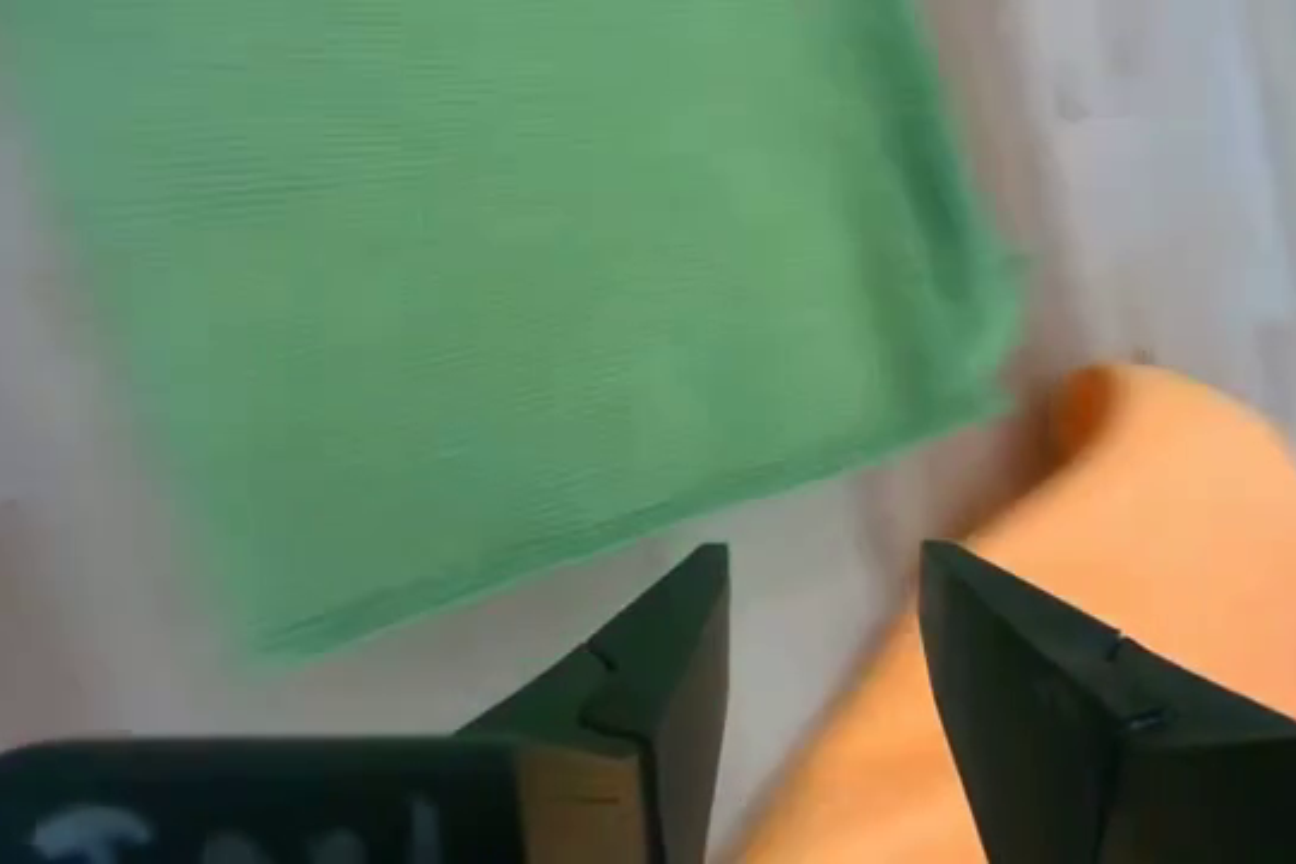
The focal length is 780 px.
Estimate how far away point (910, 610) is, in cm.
18.2
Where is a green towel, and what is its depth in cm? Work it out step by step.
Pixel: (541, 262)
Edge pixels: (105, 345), (930, 57)
Size in pixels = sqrt((930 - 105)**2 + (345 - 57)**2) = 874 px
True size ~ 17.6 cm
Depth = focal length * true size / size in pixels = 780 * 17.6 / 874 = 15.7 cm
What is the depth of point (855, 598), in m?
0.176
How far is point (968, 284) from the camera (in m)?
0.191
